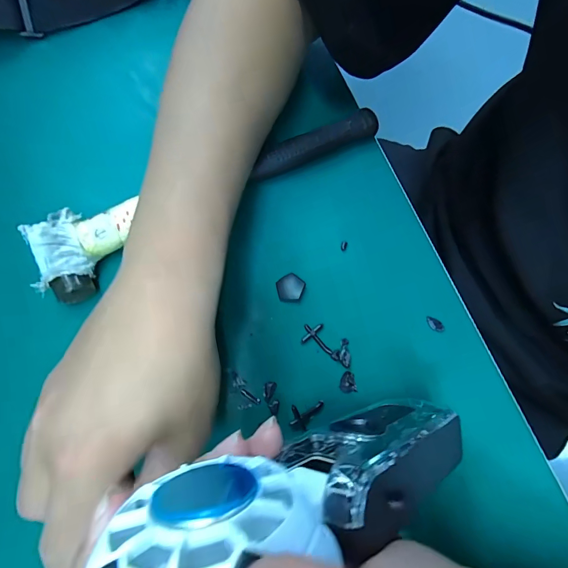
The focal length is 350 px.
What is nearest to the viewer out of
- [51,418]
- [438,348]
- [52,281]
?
[51,418]

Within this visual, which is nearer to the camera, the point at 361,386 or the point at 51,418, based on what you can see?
the point at 51,418

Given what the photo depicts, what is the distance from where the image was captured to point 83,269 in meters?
0.218

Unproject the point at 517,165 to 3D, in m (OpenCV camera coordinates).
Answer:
(0.159, -0.081, 0.243)

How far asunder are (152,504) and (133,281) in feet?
0.342

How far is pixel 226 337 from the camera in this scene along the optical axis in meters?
0.228

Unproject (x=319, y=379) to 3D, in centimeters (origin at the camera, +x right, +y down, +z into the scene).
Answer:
(2.2, 6.0, 22.2)

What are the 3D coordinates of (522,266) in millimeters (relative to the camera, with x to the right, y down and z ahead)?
(175, -13, 263)

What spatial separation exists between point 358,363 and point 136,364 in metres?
0.137

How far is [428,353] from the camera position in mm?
231

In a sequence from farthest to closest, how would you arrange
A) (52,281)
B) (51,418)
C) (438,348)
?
(438,348), (52,281), (51,418)

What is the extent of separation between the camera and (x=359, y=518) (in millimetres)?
109

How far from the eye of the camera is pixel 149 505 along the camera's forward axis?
3.50 inches

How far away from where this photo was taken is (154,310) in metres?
0.160

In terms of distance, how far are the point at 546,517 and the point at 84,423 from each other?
238mm

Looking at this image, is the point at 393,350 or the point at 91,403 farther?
the point at 393,350

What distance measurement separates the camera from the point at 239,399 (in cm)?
21.8

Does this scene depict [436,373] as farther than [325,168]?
No

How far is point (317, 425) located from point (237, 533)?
0.468ft

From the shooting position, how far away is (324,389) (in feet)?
0.722

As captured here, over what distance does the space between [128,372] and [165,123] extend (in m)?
0.148

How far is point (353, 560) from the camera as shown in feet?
0.364

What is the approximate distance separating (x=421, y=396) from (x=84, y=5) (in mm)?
407
